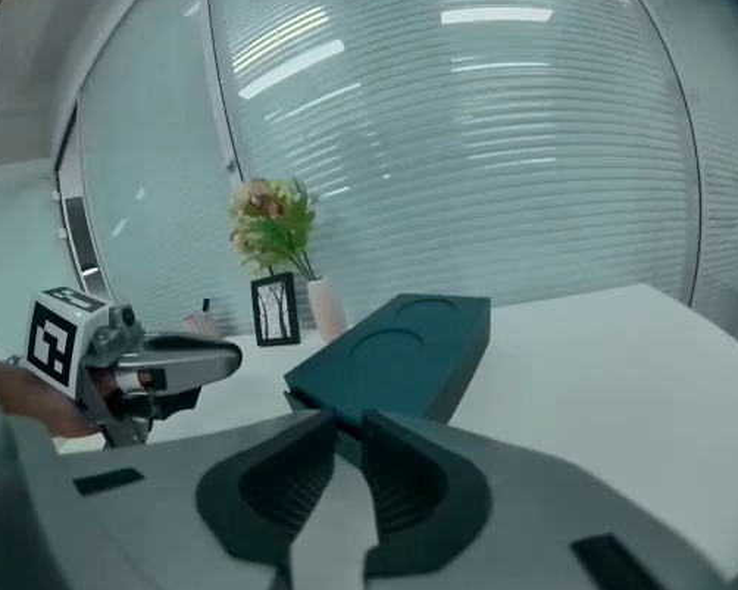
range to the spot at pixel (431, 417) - 0.16 m.
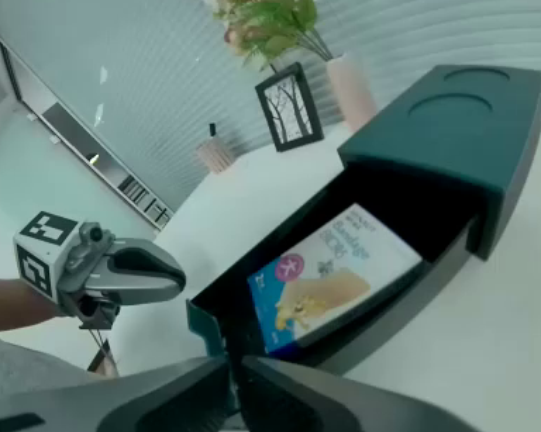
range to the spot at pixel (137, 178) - 1.17 m.
